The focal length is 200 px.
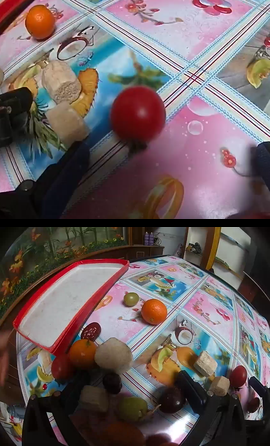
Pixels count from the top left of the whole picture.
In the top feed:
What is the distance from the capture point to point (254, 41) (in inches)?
5.62

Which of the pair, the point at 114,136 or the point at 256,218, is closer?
the point at 256,218

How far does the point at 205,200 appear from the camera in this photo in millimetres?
93

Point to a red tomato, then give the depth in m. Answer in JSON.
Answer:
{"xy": [138, 113], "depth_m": 0.099}

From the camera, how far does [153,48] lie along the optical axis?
154 millimetres

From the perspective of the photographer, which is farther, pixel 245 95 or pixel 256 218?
pixel 245 95

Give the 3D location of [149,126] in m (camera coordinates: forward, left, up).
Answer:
(0.099, -0.007, -0.009)

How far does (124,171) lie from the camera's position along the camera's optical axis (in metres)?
0.109

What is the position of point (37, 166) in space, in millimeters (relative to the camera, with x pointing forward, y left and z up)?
(118, 67, -39)

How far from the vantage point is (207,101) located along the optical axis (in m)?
0.122

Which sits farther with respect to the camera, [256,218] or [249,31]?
[249,31]

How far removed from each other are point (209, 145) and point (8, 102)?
130 mm

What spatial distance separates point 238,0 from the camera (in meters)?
0.179

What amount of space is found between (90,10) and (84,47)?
2.54 inches

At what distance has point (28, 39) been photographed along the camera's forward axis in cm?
19.7

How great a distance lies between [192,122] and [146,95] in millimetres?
37

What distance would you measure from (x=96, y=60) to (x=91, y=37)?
3.5cm

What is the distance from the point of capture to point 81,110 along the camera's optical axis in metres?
0.135
